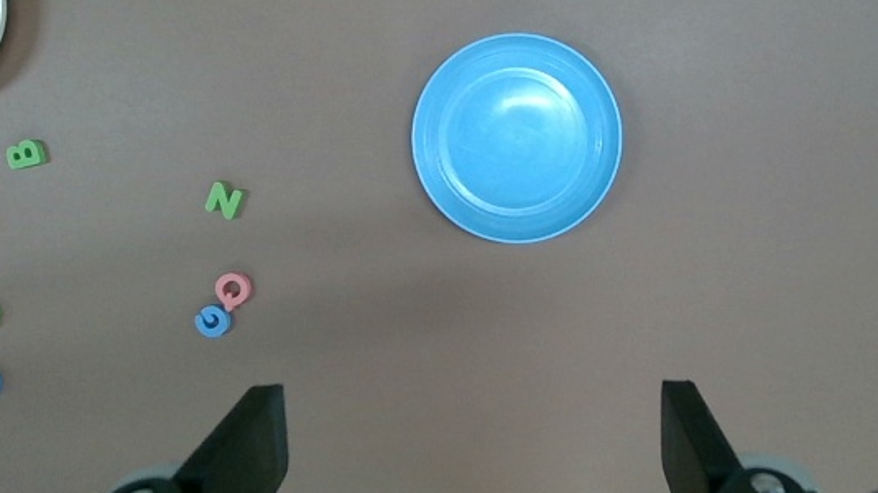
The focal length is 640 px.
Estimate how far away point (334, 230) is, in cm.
63.0
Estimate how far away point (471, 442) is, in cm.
64.5
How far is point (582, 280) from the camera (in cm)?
63.1
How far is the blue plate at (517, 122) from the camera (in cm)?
60.3
